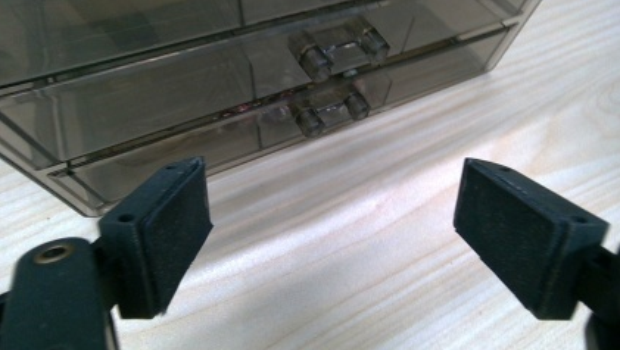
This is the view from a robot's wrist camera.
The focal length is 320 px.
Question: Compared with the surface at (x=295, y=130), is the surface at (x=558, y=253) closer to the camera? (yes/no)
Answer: yes

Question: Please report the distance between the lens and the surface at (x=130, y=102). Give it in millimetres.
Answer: roughly 102 millimeters

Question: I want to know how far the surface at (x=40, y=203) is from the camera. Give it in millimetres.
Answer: roughly 142 millimeters

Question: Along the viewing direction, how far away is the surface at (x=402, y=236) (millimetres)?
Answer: roughly 145 millimeters

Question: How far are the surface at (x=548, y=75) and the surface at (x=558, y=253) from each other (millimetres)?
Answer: roughly 191 millimeters

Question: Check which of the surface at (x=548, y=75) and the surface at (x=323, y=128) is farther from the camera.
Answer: the surface at (x=548, y=75)

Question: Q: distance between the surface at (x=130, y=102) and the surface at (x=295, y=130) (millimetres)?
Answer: roughly 74 millimeters

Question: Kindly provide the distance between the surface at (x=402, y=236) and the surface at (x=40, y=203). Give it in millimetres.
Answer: roughly 164 millimeters

